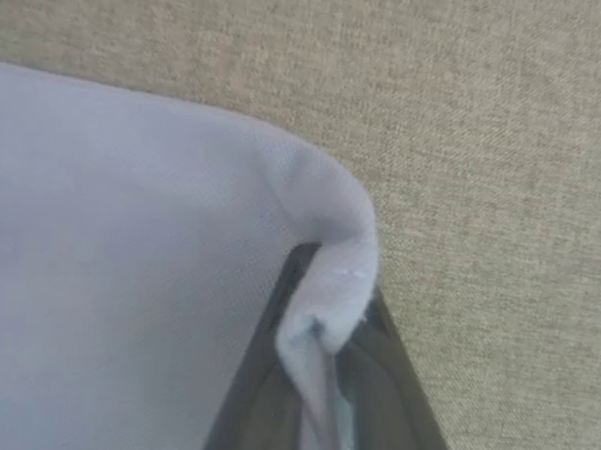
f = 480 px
[INFO] pixel <298, 112> camera depth: 11.2 centimetres.
[INFO] line length pixel <229, 263> to pixel <217, 295>: 0.8 centimetres.
[INFO] pixel <324, 15> depth estimate: 11.1 centimetres.
